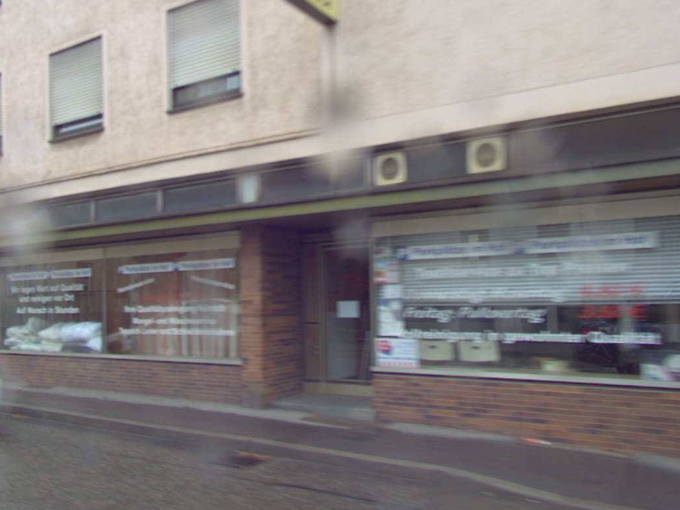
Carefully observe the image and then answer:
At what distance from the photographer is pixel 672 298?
6903 mm

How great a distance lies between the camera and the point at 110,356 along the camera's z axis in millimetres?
9833

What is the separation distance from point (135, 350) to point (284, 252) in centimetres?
368

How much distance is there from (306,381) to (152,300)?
10.4 ft

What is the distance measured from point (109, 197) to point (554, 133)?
249 inches

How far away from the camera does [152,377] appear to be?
9377 mm

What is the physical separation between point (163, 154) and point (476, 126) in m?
4.55

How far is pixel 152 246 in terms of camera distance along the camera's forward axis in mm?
9510

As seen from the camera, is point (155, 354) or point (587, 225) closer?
point (587, 225)

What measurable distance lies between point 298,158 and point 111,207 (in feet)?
12.4

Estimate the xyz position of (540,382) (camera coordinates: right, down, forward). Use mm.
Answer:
(2013, 1267, 6827)

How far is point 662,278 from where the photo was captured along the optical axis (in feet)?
21.0

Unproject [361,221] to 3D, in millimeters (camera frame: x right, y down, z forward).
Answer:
(273, -416, 8671)

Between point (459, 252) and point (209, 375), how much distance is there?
152 inches

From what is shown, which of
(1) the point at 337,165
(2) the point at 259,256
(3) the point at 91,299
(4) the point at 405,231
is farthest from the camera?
(3) the point at 91,299

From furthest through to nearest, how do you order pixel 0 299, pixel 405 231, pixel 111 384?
1. pixel 0 299
2. pixel 111 384
3. pixel 405 231

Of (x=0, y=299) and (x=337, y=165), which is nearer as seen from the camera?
(x=337, y=165)

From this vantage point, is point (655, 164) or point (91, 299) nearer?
point (655, 164)

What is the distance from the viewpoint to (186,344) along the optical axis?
32.8 feet

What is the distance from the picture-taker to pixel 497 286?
7.12 meters

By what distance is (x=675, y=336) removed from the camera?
7249mm

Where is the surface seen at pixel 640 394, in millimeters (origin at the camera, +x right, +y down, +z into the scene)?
(2781, 1272, 6387)

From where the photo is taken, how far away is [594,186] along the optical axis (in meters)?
6.72
